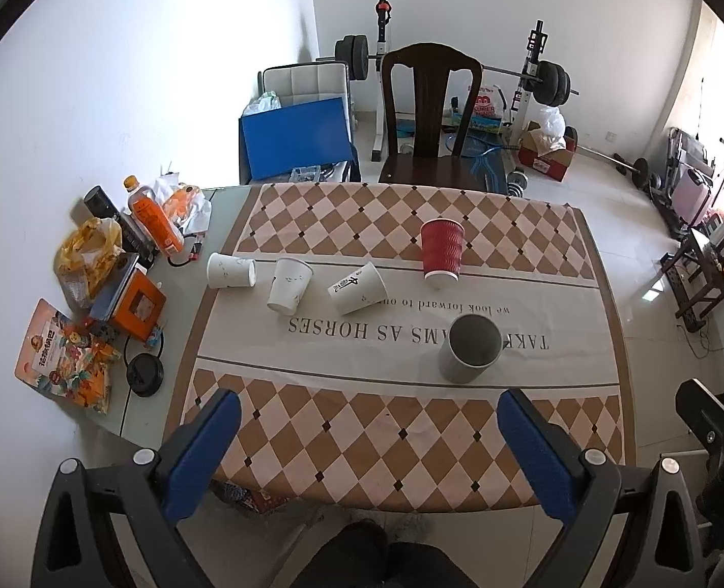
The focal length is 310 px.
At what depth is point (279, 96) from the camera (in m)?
1.224

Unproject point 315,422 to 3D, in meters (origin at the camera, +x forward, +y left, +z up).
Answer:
(0.472, 0.076, -0.209)

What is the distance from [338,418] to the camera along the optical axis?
1.558 ft

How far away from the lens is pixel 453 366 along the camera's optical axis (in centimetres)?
44.6

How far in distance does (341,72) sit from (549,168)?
1655 millimetres

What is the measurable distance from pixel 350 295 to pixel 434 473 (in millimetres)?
327

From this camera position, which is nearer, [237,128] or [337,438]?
[337,438]

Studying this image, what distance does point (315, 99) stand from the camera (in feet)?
4.046

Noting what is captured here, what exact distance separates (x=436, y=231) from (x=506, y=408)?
0.502 m

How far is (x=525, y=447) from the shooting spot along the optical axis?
0.083 m

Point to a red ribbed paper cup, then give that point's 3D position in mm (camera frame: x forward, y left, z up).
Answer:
[441,253], at (552, -145, 74)

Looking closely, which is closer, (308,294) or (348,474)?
(348,474)

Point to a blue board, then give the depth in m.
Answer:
(296,138), 1.187 m

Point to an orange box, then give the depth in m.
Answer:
[137,306], 0.519 m

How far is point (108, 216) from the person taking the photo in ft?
1.662

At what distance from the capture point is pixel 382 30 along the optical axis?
4.747 ft

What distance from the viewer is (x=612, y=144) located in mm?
1932

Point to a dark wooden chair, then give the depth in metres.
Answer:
(429, 122), 1.225 metres

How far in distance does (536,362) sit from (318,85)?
1.372m

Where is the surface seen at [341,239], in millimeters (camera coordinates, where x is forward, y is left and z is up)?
(668, 44, 117)

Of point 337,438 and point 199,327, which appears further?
point 199,327

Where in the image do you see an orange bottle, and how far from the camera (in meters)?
(154, 216), 0.566 meters

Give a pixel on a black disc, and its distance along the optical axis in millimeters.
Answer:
(145,374), 495 millimeters
